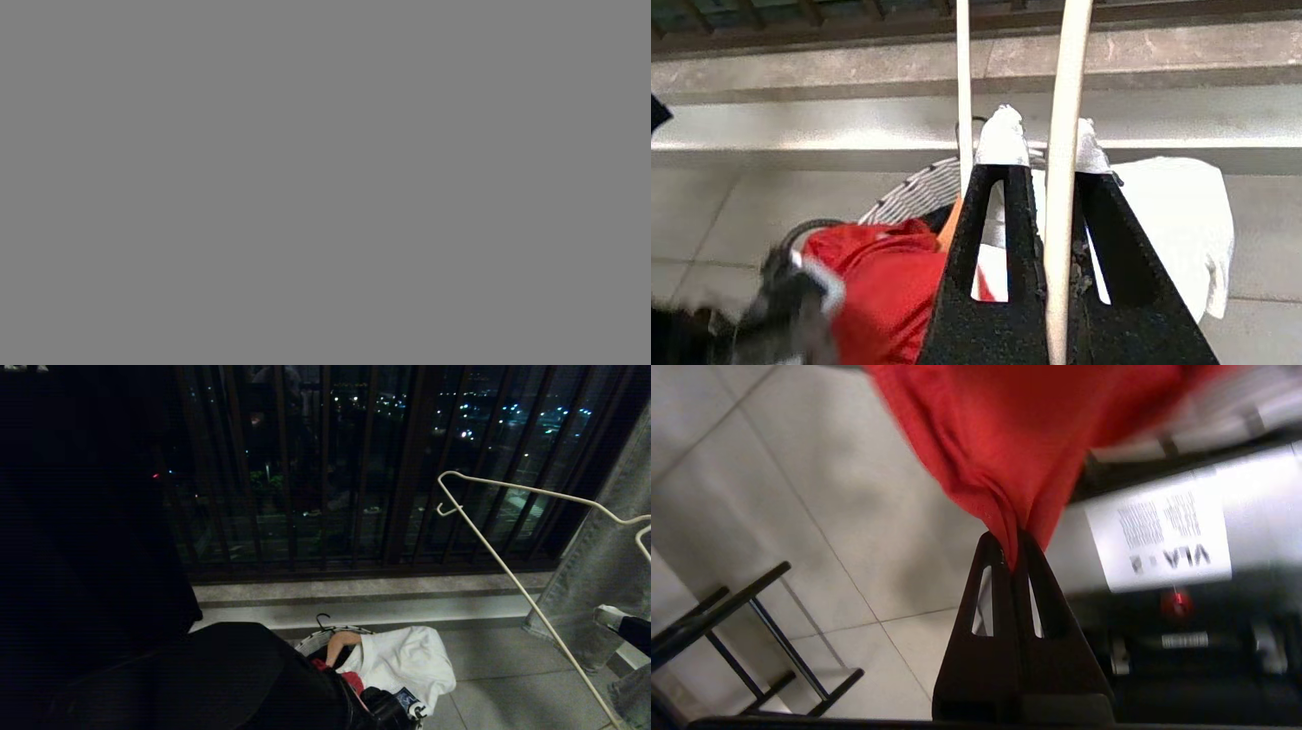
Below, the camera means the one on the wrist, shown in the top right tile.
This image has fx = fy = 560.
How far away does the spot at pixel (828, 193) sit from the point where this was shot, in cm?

126 cm

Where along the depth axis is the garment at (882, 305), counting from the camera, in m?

0.54 m

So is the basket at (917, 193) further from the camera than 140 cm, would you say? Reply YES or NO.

NO

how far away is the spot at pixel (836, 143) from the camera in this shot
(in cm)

124 cm

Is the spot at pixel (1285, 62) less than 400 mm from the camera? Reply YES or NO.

NO

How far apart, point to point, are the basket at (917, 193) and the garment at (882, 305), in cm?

25 cm

